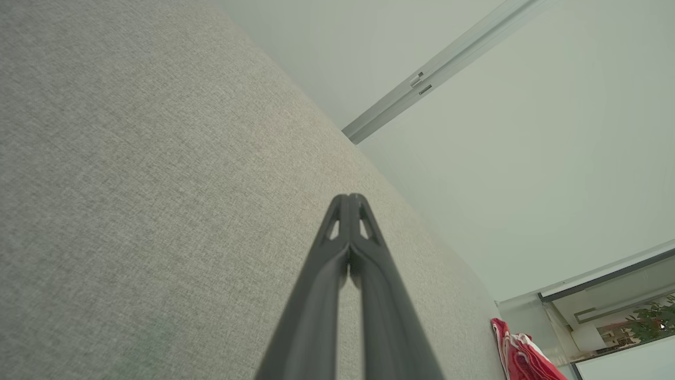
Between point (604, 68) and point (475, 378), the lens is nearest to point (475, 378).
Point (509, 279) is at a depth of 1.115 m.
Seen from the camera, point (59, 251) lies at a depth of 0.128 m.
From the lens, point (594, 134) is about 0.738 m away.
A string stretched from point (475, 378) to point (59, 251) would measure 0.454 m.
